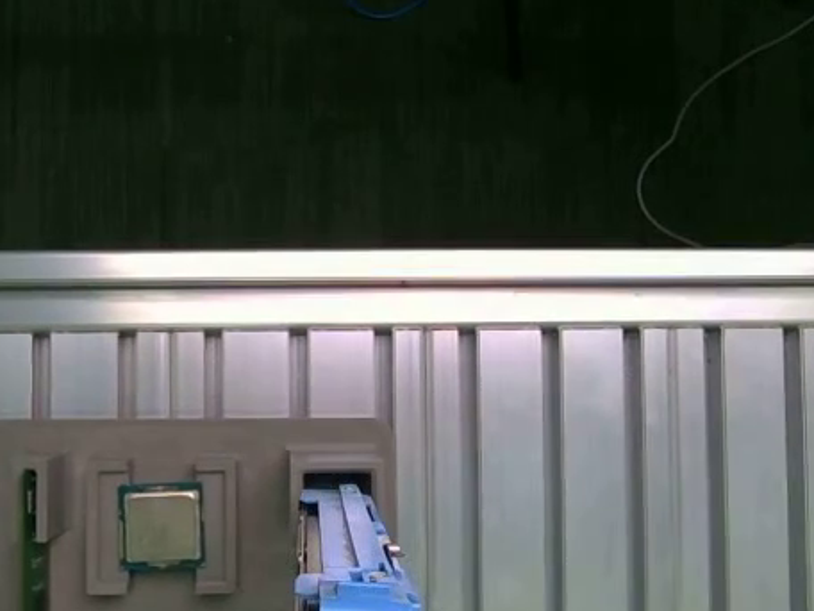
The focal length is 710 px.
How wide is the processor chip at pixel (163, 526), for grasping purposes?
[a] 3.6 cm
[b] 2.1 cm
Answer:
[a] 3.6 cm
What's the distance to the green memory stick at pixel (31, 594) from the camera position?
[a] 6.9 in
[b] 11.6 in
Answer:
[b] 11.6 in
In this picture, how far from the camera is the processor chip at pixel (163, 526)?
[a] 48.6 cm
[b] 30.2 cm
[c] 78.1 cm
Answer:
[b] 30.2 cm
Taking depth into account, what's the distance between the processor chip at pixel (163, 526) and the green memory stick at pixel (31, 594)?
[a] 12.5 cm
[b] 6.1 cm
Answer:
[b] 6.1 cm
